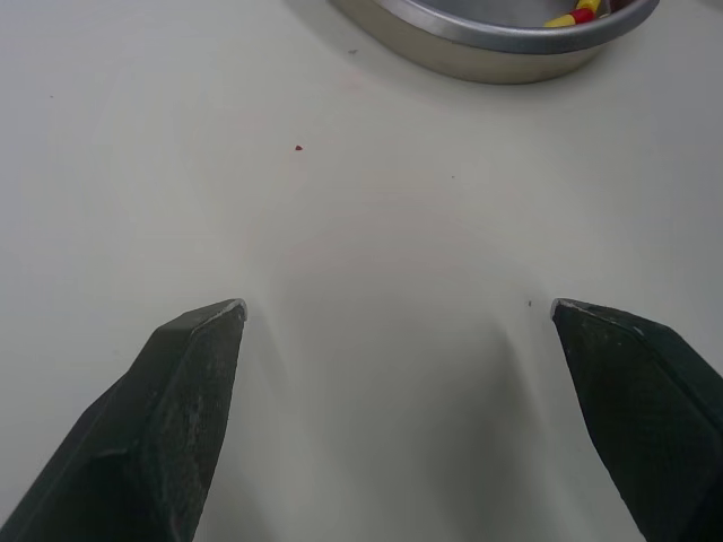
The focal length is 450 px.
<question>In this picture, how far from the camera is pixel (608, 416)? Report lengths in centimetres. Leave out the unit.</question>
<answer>7.9</answer>
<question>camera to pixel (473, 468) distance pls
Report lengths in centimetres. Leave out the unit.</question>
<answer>10.5</answer>
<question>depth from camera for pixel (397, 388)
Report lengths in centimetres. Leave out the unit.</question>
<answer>11.0</answer>
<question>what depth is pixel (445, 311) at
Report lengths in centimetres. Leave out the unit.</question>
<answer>11.9</answer>
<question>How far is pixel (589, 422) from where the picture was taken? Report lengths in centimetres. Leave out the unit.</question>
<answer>8.6</answer>
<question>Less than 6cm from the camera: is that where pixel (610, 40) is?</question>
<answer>no</answer>
